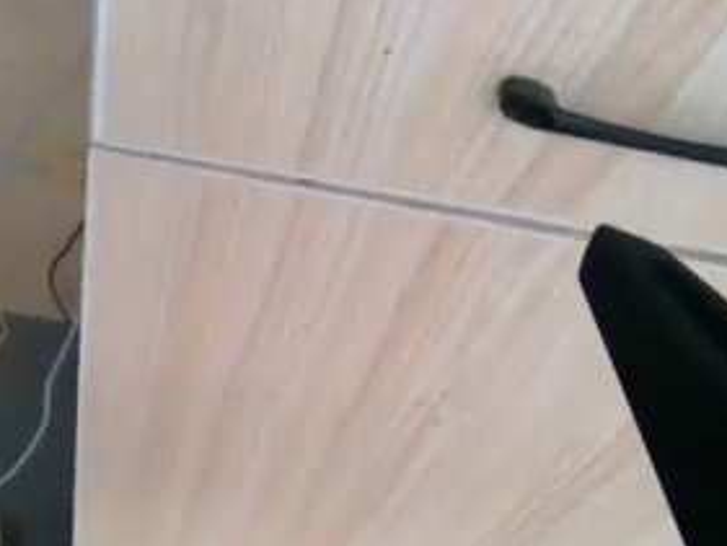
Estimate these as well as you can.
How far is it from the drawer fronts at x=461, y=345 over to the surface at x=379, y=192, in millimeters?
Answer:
I get 136 mm.
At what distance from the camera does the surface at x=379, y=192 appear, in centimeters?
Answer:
Estimated at 39.1 cm.
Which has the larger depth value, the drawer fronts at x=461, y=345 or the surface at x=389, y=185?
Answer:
the drawer fronts at x=461, y=345
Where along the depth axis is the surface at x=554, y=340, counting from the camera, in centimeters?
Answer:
About 48.9 cm from the camera.
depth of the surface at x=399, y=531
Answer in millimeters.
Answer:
Around 700 mm.
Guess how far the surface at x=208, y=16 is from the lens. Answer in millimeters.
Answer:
That's 310 mm.
